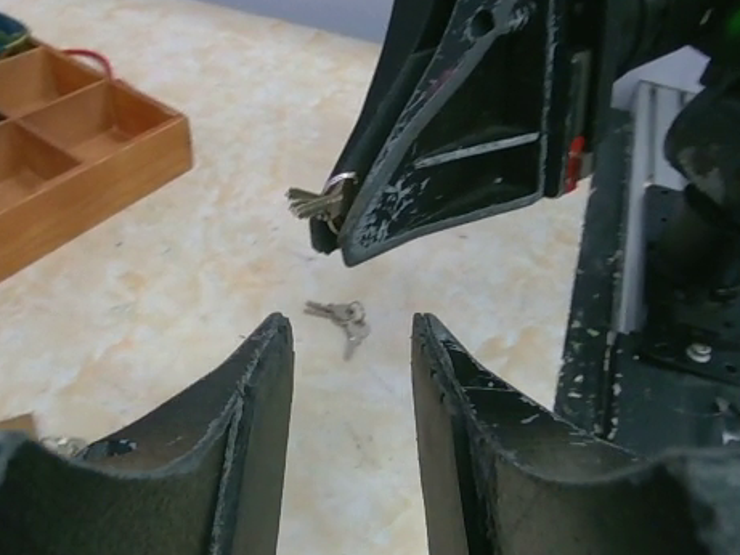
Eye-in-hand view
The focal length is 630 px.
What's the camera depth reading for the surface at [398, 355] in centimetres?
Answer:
I'd say 38.9 cm.
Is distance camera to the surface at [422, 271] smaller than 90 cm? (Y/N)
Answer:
Y
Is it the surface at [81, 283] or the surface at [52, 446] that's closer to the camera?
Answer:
The surface at [52, 446] is nearer.
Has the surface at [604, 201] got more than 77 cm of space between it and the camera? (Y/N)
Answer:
N
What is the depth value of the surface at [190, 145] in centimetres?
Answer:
Estimated at 48.1 cm.
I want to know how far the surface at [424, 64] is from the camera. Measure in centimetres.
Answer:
19.3 cm from the camera.
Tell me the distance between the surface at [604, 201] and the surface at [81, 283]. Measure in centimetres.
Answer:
Close to 41.5 cm.
